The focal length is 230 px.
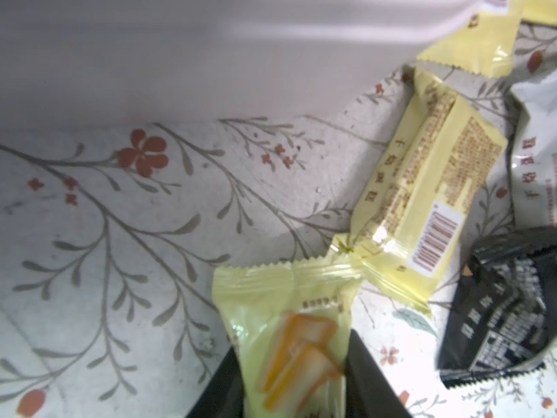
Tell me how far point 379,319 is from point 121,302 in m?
0.10

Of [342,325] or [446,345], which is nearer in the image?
[342,325]

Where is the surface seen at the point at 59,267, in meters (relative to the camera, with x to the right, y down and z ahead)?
(-0.074, 0.019, 0.084)

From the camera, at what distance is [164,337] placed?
9.2 centimetres

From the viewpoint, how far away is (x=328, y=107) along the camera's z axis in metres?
0.08

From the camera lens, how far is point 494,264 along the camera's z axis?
0.08m

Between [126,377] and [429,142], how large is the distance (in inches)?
5.54

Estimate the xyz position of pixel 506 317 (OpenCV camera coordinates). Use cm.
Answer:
(9.6, 4.3, 9.2)

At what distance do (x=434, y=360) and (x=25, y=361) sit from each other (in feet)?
0.56

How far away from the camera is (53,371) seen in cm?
8.7

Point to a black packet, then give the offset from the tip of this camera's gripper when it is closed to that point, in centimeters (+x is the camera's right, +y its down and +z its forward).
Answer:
(502, 307), offset (8.8, -1.2, -0.3)

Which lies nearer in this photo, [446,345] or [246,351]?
[246,351]

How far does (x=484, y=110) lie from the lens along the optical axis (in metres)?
0.10

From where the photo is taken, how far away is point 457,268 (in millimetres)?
109

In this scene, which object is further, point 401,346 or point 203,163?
point 401,346

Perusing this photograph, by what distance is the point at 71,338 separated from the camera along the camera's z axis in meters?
0.09

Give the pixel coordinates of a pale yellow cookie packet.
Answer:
(285, 325)

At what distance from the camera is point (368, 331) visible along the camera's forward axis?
0.342 ft

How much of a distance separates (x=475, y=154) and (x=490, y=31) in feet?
0.14
